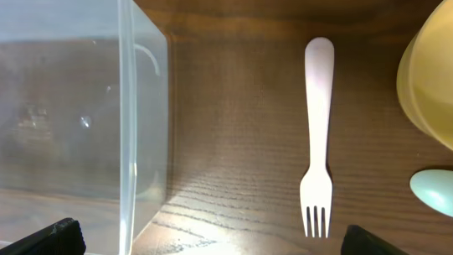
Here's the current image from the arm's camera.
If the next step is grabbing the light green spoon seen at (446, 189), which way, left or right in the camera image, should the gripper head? right
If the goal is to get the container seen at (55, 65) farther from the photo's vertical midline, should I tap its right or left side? right
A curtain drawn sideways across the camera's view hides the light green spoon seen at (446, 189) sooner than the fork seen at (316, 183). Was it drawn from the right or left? right
